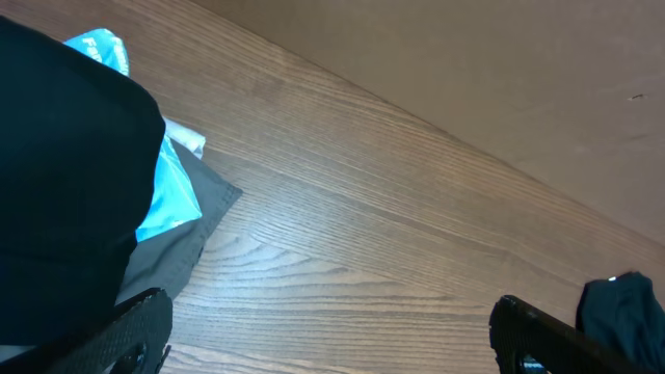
- What left/right and up/down correction puts the black garment at (x=81, y=133) dead ahead of the jaws?
- 170mm left / 6mm up.
- With 90mm more along my pointing direction, would I still be short of the black garment at (x=81, y=133)? Return a boolean.
- True
